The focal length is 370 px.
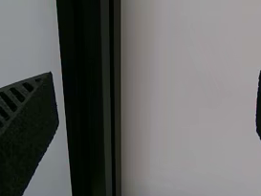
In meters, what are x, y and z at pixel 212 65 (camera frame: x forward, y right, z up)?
(0.337, 0.076, 0.030)

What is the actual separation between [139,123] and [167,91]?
5.2 cm

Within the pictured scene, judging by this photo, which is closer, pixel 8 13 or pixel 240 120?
pixel 240 120

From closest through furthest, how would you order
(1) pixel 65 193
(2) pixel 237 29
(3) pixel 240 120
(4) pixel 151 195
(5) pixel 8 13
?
(2) pixel 237 29 → (3) pixel 240 120 → (5) pixel 8 13 → (4) pixel 151 195 → (1) pixel 65 193

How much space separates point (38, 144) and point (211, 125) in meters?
0.26

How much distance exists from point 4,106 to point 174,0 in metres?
0.24

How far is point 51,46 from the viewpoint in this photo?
0.39 meters

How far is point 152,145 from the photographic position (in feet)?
1.32

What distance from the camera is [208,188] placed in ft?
1.31

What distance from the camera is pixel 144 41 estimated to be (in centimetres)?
35.2

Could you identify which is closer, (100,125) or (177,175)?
(100,125)

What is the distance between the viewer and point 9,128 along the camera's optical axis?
109 millimetres

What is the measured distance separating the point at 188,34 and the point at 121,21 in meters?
0.07

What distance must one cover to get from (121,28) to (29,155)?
0.771ft

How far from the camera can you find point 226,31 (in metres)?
0.32

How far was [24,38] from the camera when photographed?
0.40 meters

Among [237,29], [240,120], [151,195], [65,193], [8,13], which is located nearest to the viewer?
[237,29]

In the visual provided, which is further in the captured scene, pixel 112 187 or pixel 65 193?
pixel 65 193

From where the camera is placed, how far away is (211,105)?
35.5 cm

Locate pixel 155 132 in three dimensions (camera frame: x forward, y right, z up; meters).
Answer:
(0.393, 0.027, -0.036)

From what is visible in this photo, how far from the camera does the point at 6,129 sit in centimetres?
10.7

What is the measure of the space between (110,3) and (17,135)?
218 mm

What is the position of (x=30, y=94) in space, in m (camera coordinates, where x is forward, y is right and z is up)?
(0.123, -0.031, 0.001)
